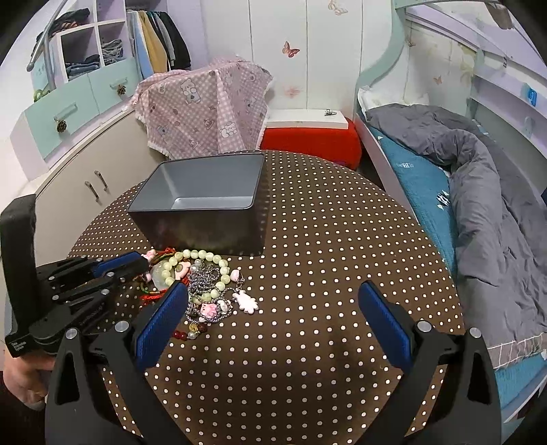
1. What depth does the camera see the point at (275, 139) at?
It's roughly 52.4 inches from the lens.
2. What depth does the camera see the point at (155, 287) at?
It's roughly 7.8 inches from the lens.
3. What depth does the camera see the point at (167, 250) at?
It's roughly 8.7 inches from the lens.
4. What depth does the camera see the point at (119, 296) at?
It's roughly 7.4 inches from the lens.
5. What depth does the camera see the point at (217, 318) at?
It's roughly 6.8 inches from the lens.
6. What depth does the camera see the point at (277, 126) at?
It's roughly 51.9 inches from the lens.
